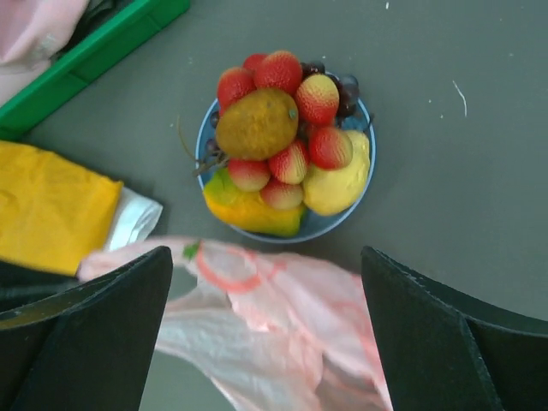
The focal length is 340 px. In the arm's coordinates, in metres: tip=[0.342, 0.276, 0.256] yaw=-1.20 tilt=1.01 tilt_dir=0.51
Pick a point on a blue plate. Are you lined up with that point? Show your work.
Blue plate: pixel (314, 226)
Going straight down, the gripper lands at: (312, 250)
Error right in the picture ≈ 0.005 m
Error up in the picture ≈ 0.026 m
Picture right, in the arm's axes = (cos(yaw), sin(yaw)) = (cos(-1.20), sin(-1.20)) = (0.362, -0.932)
Picture up, in the arm's axes = (-sin(yaw), cos(yaw)) = (0.932, 0.362)
Move = error right × picture right + error up × picture up = 0.005 × (0.362, -0.932) + 0.026 × (0.932, 0.362) = (0.026, 0.005) m
Target = tip + move = (0.342, 0.276) + (0.026, 0.005) = (0.368, 0.281) m
Length of the move = √(0.026² + 0.005²) = 0.026 m
Lined up (within 0.02 m)? 0.026 ≥ 0.02, so no
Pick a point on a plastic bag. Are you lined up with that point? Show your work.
Plastic bag: pixel (284, 342)
Going straight down, the gripper lands at: (312, 250)
Error right in the picture ≈ -0.023 m
Error up in the picture ≈ -0.088 m
Picture right, in the arm's axes = (cos(yaw), sin(yaw)) = (cos(-1.20), sin(-1.20)) = (0.362, -0.932)
Picture up, in the arm's axes = (-sin(yaw), cos(yaw)) = (0.932, 0.362)
Move = error right × picture right + error up × picture up = -0.023 × (0.362, -0.932) + (-0.088) × (0.932, 0.362) = (-0.090, -0.010) m
Target = tip + move = (0.342, 0.276) + (-0.090, -0.010) = (0.252, 0.266) m
Length of the move = √((-0.090)² + (-0.010)²) = 0.091 m
Lined up (within 0.02 m)? 0.091 ≥ 0.02, so no
